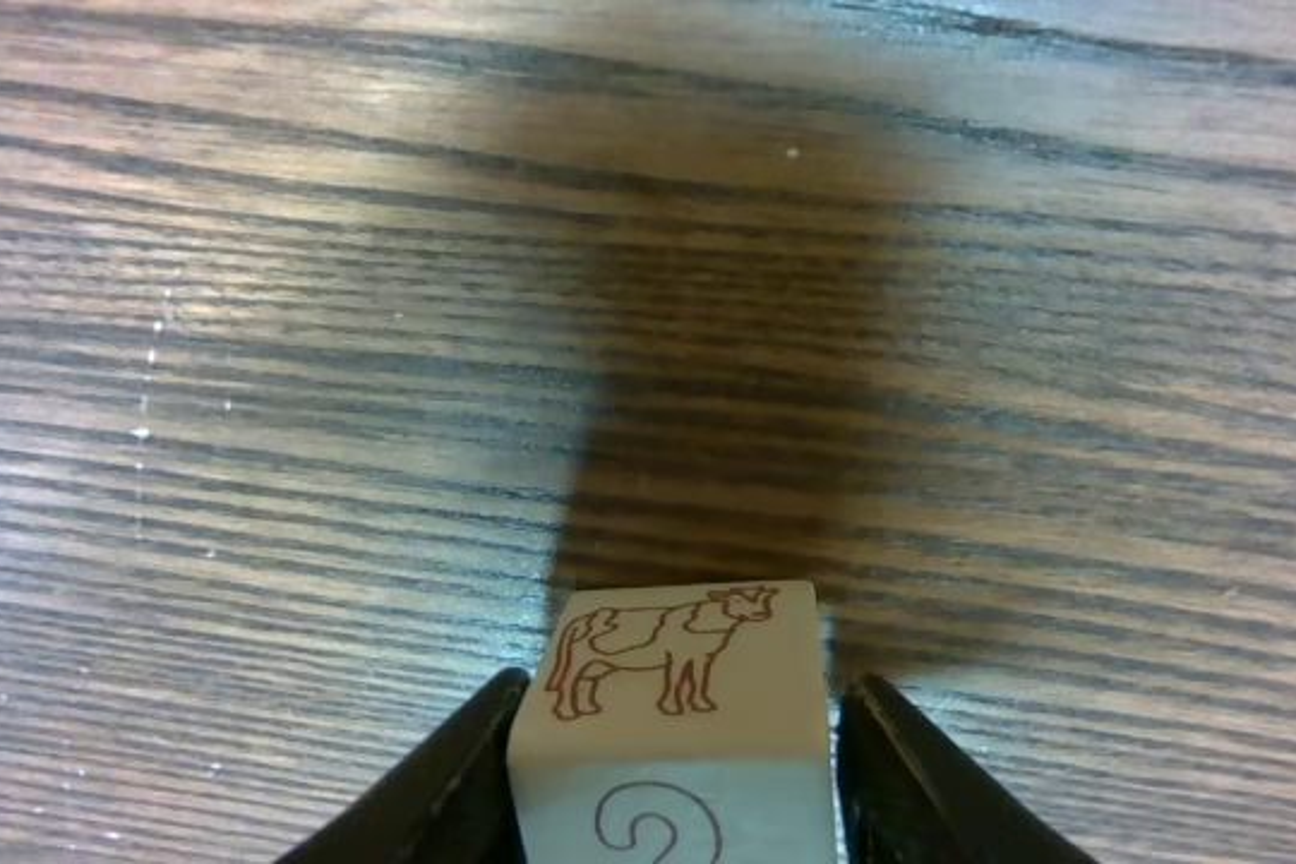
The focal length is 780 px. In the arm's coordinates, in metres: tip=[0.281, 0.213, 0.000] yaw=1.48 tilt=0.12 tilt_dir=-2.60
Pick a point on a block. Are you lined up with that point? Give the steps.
Block: pixel (673, 721)
Where the gripper would land: (682, 714)
Error right in the image ≈ 0.000 m
Error up in the image ≈ 0.012 m
Image right, in the arm's axes = (cos(yaw), sin(yaw)) = (cos(1.48), sin(1.48)) = (0.091, 0.996)
Image up, in the arm's axes = (-sin(yaw), cos(yaw)) = (-0.996, 0.091)
Move = error right × image right + error up × image up = 0.000 × (0.091, 0.996) + 0.012 × (-0.996, 0.091) = (-0.012, 0.001) m
New position = tip + move = (0.281, 0.213) + (-0.012, 0.001) = (0.269, 0.214) m
Length of the move = √((-0.012)² + 0.001²) = 0.012 m
Lined up (within 0.02 m)? 0.012 < 0.02, so yes
